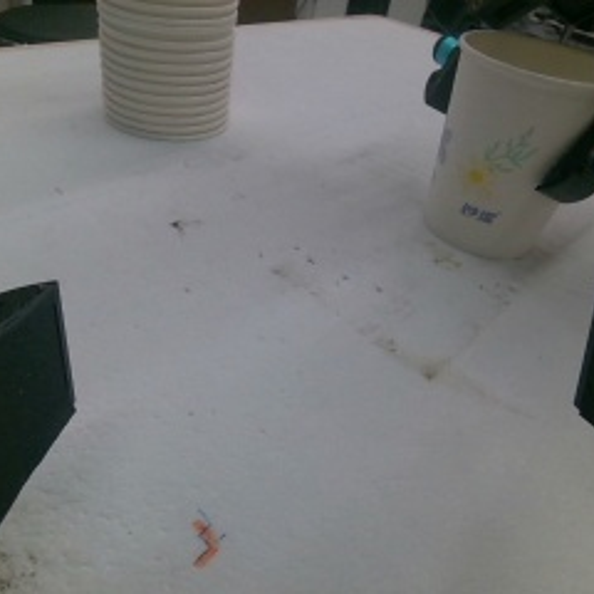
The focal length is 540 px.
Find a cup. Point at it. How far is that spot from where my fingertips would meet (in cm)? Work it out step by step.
Where the fingertips would meet: at (324, 327), depth ≈ 11.2 cm
Cup: at (535, 87), depth ≈ 19.4 cm
Ahead = object depth - fingertip depth = 19.4 - 11.2 = 8.2 cm
Right of the fingertips ≈ 8.5 cm
Down from the fingertips ≈ -8.2 cm
Total distance = √(ahead² + right² + down²) = √(8.2² + 8.5² + (-8.2)²) = 14.4 cm
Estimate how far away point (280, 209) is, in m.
0.256
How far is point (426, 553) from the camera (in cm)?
12.8
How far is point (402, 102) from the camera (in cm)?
42.6
